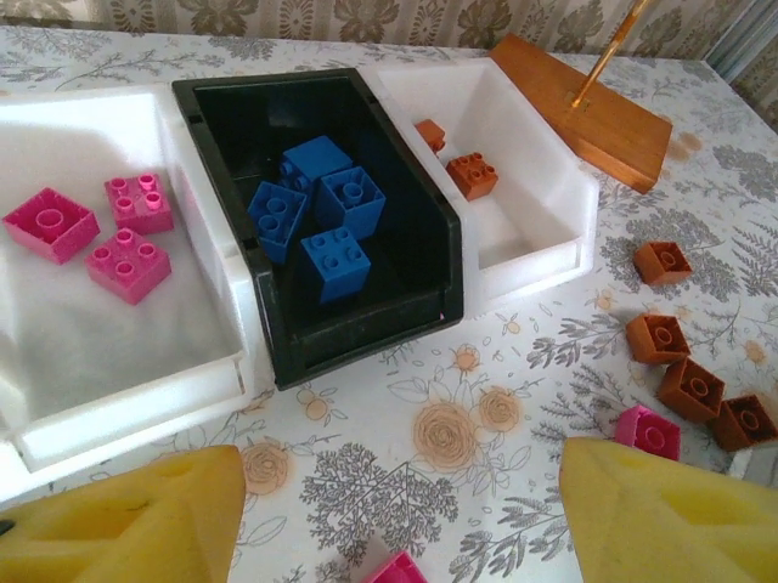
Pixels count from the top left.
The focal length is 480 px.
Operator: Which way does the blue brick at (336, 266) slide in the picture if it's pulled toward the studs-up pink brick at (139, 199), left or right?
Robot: Left.
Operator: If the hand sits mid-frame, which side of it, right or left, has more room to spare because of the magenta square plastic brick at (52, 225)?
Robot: Right.
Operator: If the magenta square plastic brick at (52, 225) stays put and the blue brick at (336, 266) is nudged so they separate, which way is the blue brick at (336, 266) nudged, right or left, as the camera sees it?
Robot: Right.
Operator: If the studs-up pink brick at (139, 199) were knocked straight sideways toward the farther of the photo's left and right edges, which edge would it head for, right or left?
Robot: Right.
